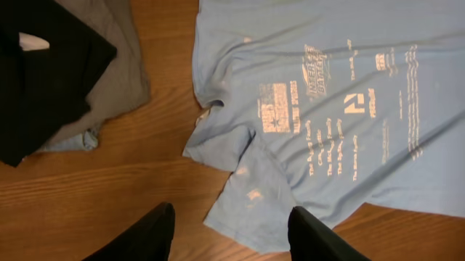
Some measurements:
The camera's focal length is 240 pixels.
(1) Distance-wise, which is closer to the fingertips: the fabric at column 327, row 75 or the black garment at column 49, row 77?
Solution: The nearer one: the black garment.
